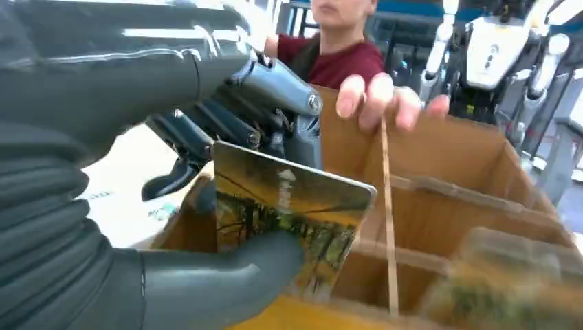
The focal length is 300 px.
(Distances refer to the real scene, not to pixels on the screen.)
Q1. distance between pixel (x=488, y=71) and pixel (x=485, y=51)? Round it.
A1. 5 centimeters

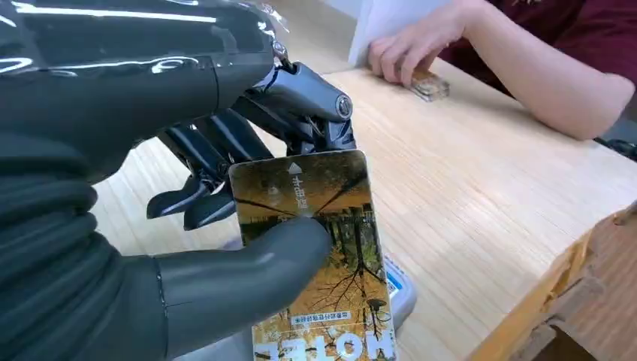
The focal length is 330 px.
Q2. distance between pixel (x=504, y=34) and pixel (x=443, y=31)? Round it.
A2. 6 centimeters

